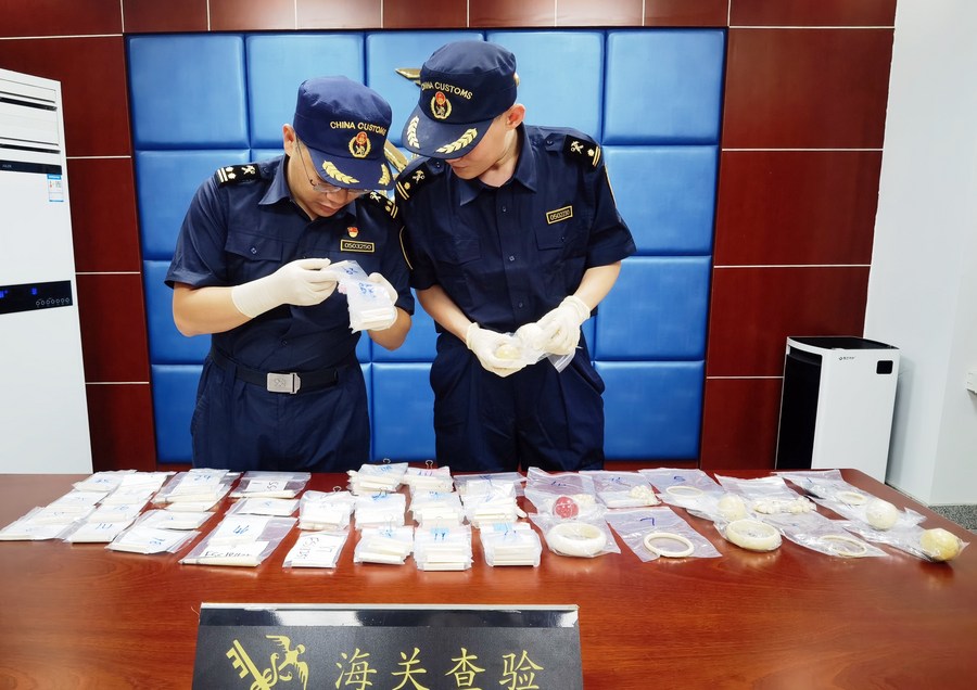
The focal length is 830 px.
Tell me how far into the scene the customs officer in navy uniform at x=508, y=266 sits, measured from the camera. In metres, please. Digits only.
1.73
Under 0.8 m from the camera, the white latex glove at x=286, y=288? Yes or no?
no
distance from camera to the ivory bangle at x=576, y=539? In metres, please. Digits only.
1.24
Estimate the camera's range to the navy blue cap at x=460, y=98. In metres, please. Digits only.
1.52
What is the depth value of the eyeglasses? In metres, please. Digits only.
1.56
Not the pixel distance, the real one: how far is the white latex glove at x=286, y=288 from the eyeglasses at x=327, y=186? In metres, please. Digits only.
0.21
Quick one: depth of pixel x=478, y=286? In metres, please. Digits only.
1.77
